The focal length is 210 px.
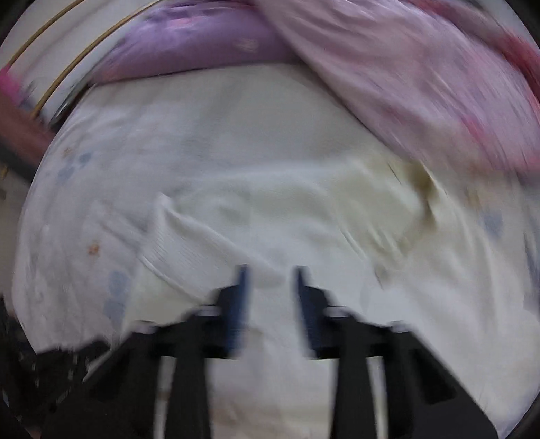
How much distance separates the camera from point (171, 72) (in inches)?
16.37

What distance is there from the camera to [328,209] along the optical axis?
25.6 cm

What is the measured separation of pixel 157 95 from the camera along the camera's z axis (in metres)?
0.396

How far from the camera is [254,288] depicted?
23.5cm

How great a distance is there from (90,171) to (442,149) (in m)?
0.702

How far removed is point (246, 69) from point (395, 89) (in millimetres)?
306

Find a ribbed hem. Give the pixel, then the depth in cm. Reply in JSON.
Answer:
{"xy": [172, 242], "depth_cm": 26.3}

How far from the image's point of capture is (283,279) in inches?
9.28

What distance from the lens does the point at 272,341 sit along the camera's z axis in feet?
0.693

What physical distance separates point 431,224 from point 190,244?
12.69 inches

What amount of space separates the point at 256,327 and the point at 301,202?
160 mm

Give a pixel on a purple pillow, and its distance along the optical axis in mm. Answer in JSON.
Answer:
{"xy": [199, 45], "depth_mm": 354}

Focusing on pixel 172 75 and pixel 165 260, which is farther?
pixel 172 75

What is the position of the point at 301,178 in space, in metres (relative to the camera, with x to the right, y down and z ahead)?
(0.041, -0.053, 0.268)

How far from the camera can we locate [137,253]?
26.2 cm

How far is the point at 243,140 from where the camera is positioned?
0.315 meters

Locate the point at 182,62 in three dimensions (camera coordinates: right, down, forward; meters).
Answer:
(-0.217, -0.388, 0.384)

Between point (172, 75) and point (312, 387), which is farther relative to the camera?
point (172, 75)

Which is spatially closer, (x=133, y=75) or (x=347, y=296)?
(x=347, y=296)
